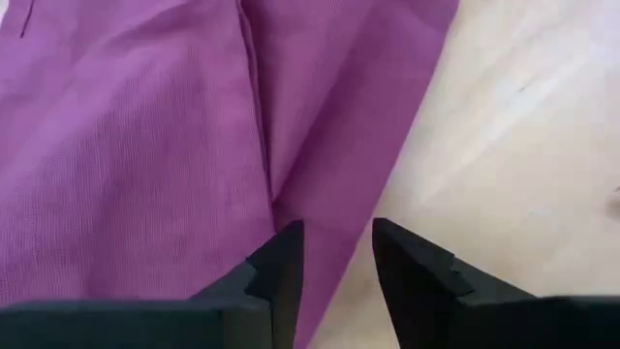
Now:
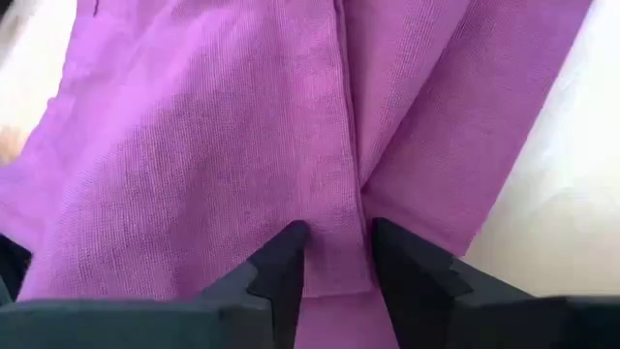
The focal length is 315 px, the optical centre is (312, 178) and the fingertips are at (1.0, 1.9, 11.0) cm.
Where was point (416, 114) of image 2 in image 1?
[314, 144]
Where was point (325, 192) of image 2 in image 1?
[239, 206]
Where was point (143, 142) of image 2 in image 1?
[65, 158]
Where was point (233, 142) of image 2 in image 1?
[153, 160]
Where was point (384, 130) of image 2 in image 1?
[289, 150]
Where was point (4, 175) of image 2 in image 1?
out of view
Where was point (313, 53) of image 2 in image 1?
[229, 85]
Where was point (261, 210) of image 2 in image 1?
[176, 223]
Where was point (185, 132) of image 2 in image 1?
[107, 149]
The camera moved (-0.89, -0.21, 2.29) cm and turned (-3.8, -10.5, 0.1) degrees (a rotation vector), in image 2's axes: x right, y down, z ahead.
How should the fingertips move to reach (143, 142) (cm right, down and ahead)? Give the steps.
In image 1: (65, 158)
Lens distortion: small, but there's too little parallax to triangulate reliably
Depth ~ 10.9 cm
Right of the camera = (x - centre x) * depth / focal length = (143 - 312) * 10.9 / 315 = -5.8 cm
Down from the camera = (y - centre y) * depth / focal length = (142 - 178) * 10.9 / 315 = -1.2 cm
From the fingertips = (right, down, depth) - fingertips = (-5.8, -1.2, 10.9) - (1.0, 1.9, 11.0) = (-6.8, -3.1, -0.1) cm
Between the fingers? no
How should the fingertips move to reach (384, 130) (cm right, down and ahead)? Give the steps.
In image 1: (289, 150)
Lens distortion: small
With the camera's turn undone = (289, 150) rotated by (3.8, 10.5, -0.1) degrees = (347, 129)
Parallax in x = 347 - 384 = -37 px
Pixels from centre = 347 - 312 = 35 px
Depth = (focal length * move right - pixels from centre * move ahead) / parallax = (315 * (-0.89) - 35 * 2.29) / (-37) = (-280.35 - 80.15) / (-37) = -360.5 / (-37) = 9.7 cm
Right of the camera = (x - centre x) * depth / focal length = (384 - 312) * 9.7 / 315 = 2.2 cm
Down from the camera = (y - centre y) * depth / focal length = (130 - 178) * 9.7 / 315 = -1.5 cm
From the fingertips = (right, down, depth) - fingertips = (2.2, -1.5, 9.7) - (1.0, 1.9, 11.0) = (1.2, -3.4, -1.3) cm
Between the fingers? no
